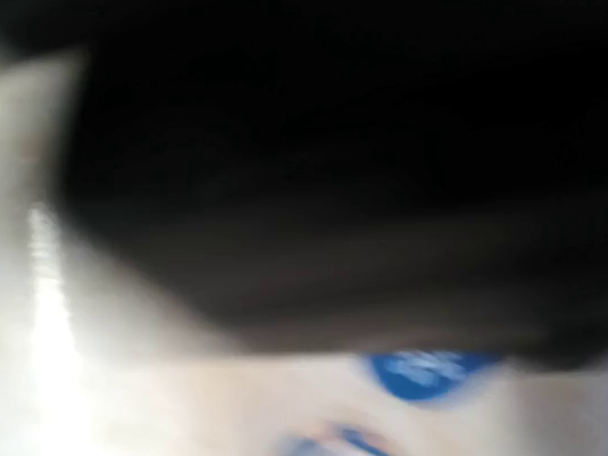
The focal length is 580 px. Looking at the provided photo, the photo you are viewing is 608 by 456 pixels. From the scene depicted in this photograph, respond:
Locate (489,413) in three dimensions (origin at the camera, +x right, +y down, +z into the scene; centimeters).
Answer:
(6.5, 6.4, 19.1)

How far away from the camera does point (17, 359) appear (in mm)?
184

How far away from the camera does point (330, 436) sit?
185 millimetres

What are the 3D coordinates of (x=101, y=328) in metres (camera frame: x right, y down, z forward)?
(-0.069, 0.034, 0.189)

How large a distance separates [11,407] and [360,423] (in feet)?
0.39

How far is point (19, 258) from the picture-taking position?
192 millimetres

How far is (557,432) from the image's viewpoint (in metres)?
0.19

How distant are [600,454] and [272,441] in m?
0.12

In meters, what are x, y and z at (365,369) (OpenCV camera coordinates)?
(0.021, 0.047, 0.192)

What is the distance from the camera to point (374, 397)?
0.19m

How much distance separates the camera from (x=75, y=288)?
19.1cm

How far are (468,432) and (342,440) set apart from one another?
4.4cm

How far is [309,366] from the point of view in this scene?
18.9 centimetres

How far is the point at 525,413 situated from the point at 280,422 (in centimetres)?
8.6

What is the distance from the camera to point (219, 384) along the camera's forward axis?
187 millimetres

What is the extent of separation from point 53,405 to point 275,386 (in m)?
0.08

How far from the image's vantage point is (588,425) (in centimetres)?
19.1
